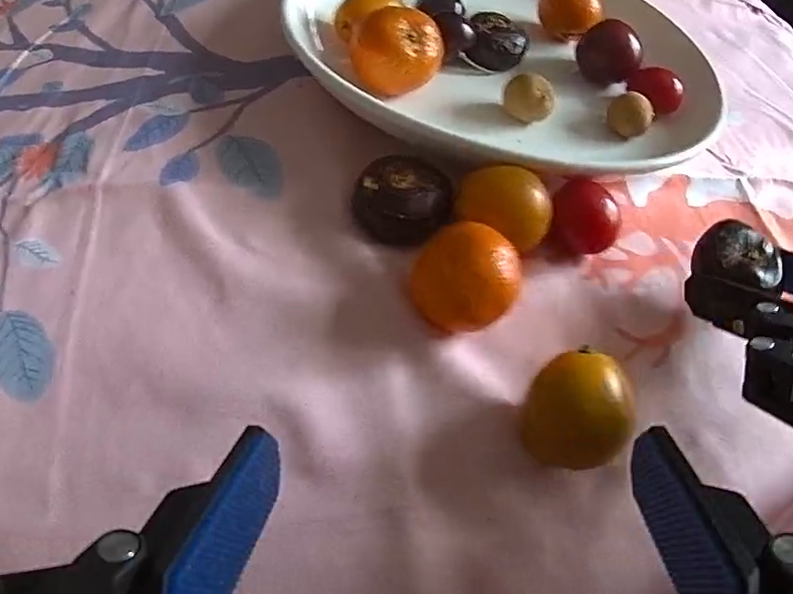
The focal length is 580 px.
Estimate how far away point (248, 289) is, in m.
0.201
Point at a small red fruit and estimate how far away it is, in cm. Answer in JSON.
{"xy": [585, 212], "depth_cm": 22.6}
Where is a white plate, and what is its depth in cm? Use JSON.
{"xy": [460, 111], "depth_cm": 27.8}
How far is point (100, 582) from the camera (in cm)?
6.1
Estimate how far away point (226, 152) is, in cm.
24.3
